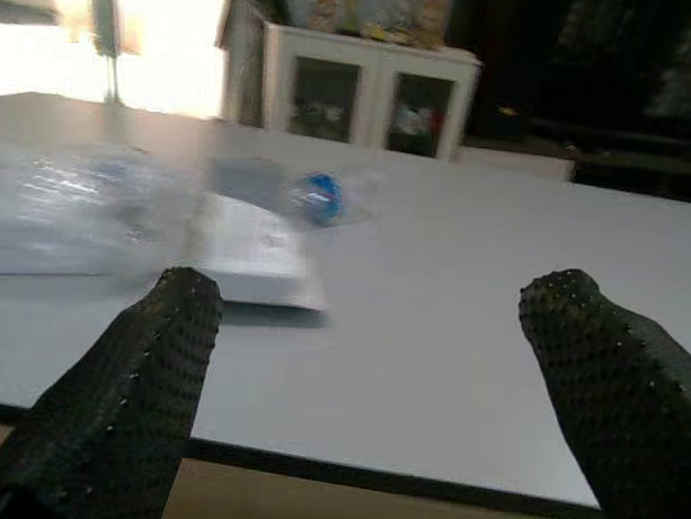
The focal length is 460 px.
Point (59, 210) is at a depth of 0.307 meters.
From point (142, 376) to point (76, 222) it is 0.289 meters.
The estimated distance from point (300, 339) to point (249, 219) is 0.086 meters.
